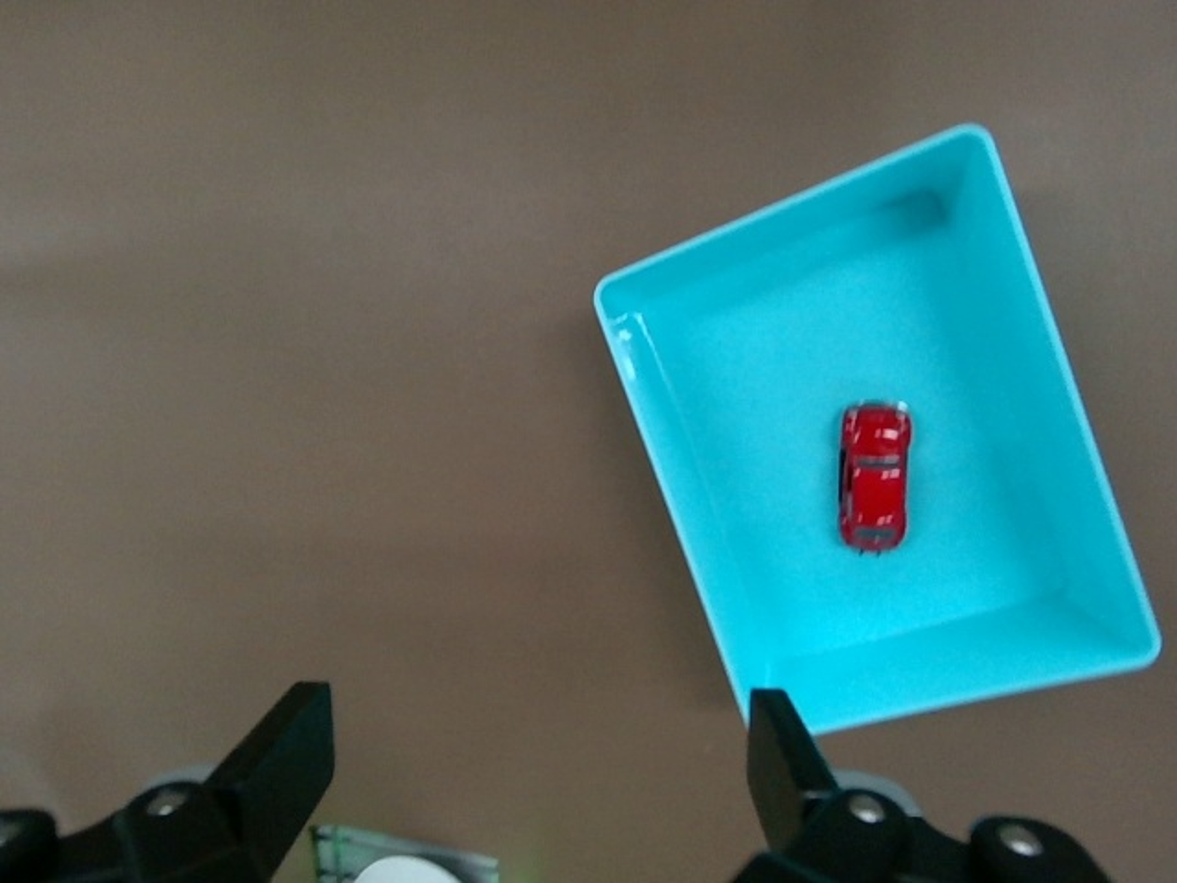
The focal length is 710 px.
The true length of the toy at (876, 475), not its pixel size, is 4 inches.
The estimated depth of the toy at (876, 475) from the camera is 19 inches.
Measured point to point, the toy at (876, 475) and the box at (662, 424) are 6 inches apart.
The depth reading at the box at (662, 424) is 20 inches.
